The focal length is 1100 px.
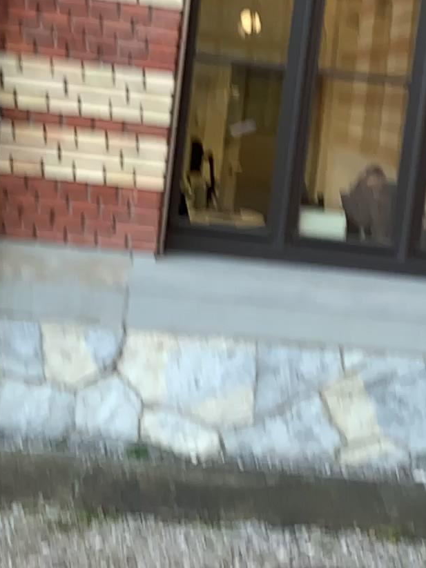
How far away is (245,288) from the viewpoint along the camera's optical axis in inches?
187

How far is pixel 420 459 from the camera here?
484 cm

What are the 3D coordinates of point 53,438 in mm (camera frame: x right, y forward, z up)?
(-673, 4797, -656)

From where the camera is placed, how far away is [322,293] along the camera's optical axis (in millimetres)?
4763

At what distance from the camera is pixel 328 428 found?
4837 millimetres

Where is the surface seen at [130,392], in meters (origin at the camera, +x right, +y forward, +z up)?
(-0.35, 4.80, -0.46)

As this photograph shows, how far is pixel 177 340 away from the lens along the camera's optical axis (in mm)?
4757

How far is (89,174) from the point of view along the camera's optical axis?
15.6 ft

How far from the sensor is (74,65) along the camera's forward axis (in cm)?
466

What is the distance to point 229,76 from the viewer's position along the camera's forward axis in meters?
4.94

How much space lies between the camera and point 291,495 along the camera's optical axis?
178 inches
